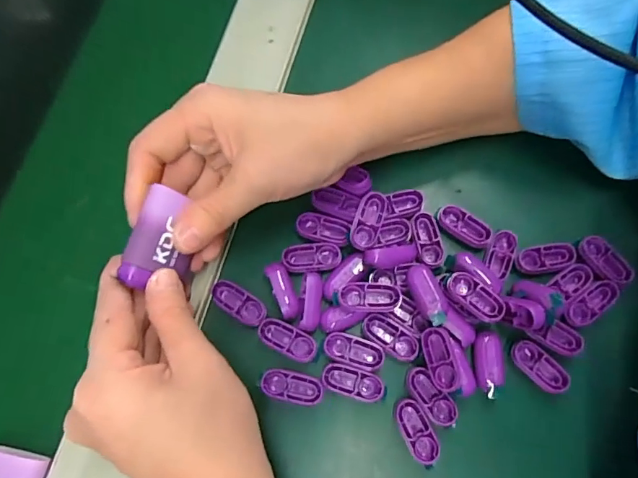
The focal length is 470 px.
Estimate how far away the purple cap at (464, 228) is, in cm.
28.0
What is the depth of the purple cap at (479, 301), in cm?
25.8
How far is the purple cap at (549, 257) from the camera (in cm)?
27.3
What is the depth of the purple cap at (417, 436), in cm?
24.9
